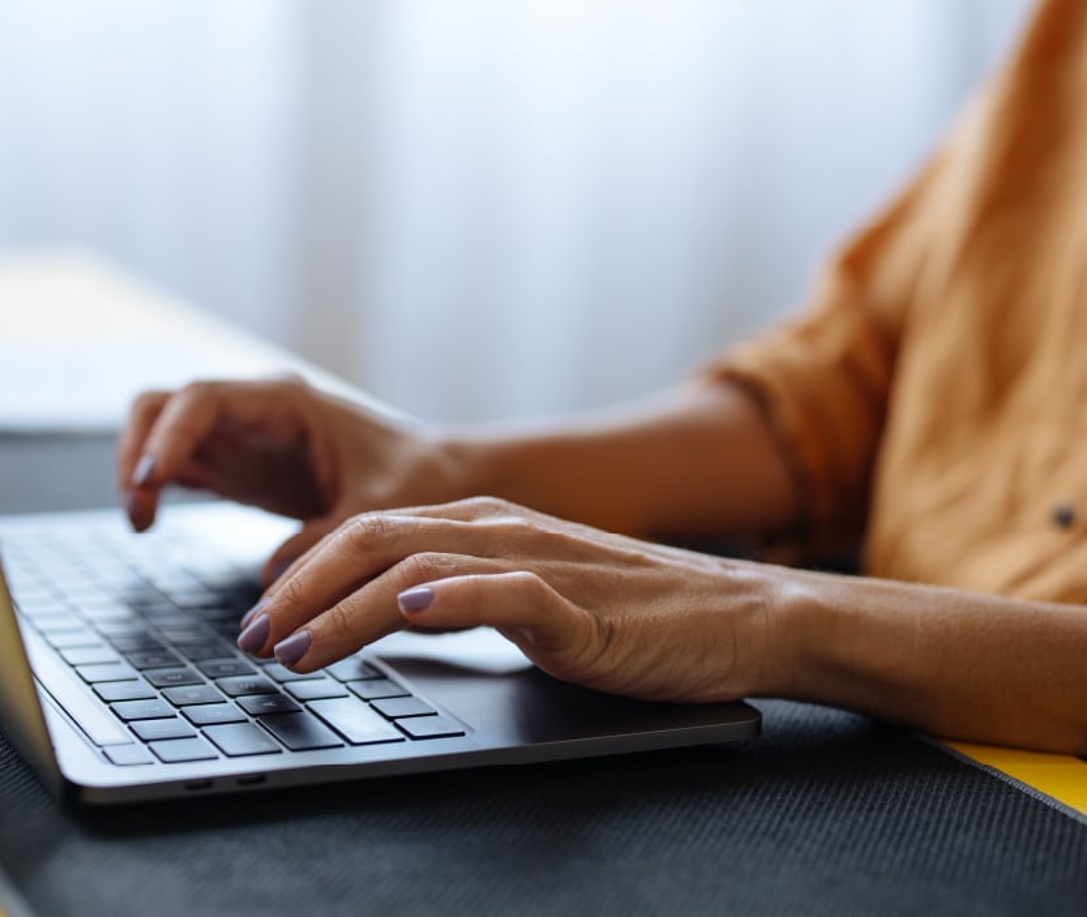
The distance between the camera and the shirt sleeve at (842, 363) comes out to 1172mm.
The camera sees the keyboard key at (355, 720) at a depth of 760mm.
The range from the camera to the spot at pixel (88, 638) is 832mm.
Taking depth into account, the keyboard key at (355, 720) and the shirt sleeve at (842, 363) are 475mm apart.
